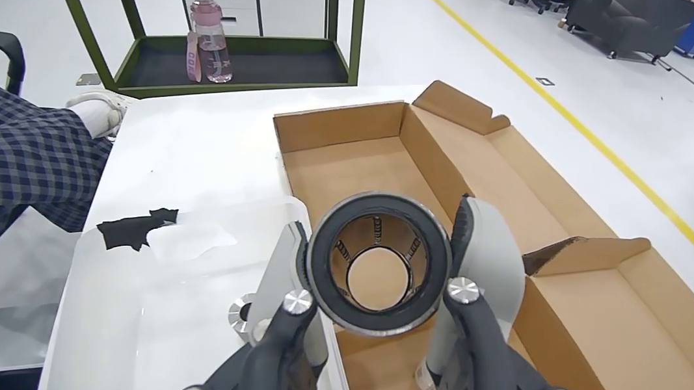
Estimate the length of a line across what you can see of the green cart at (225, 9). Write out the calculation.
Physical size ~ 64.3 cm
Opposite edges: (69, 9), (363, 9)
Size in the image = 363 - 69 = 294 px
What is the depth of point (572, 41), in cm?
312.3
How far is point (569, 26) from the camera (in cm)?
329.7
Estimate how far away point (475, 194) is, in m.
0.386
